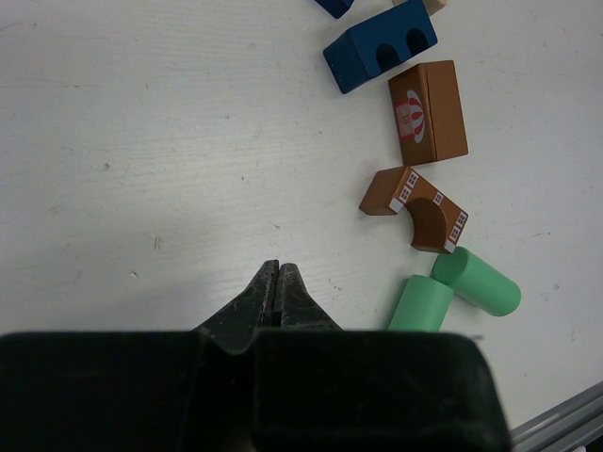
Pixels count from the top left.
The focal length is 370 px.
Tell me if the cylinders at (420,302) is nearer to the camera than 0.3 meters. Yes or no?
Yes
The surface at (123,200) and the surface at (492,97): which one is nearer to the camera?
The surface at (123,200)
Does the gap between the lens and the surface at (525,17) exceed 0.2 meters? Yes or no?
Yes
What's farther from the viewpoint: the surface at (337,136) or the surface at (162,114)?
The surface at (337,136)
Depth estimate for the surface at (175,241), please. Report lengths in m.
0.196 meters
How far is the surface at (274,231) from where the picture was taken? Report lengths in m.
0.218 meters
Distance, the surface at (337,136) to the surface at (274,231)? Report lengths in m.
0.073 meters
